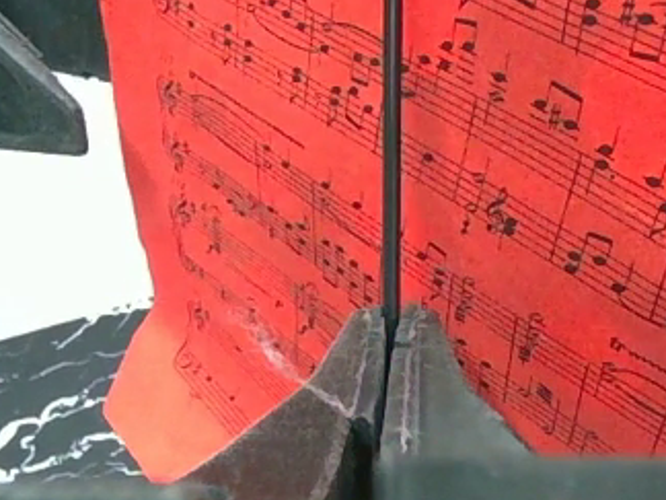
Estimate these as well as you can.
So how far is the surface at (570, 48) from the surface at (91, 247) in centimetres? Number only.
82.6
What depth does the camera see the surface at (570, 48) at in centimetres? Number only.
12.5
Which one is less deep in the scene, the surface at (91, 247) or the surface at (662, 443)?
surface at (662, 443)
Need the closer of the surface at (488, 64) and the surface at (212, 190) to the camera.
surface at (488, 64)
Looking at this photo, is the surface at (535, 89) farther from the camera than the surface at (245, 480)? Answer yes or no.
yes
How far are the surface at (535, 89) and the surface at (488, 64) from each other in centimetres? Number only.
0.9
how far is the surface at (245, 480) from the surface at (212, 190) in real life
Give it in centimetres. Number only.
13.5
